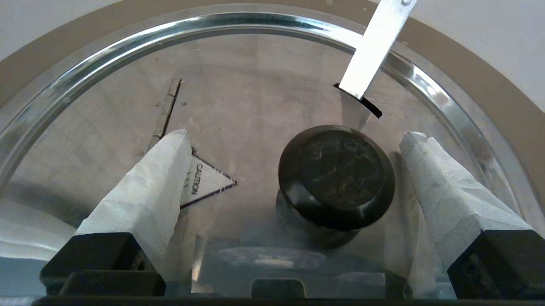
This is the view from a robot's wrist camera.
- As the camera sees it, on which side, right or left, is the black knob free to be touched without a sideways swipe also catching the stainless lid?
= right
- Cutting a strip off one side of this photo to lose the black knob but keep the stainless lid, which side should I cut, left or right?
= right
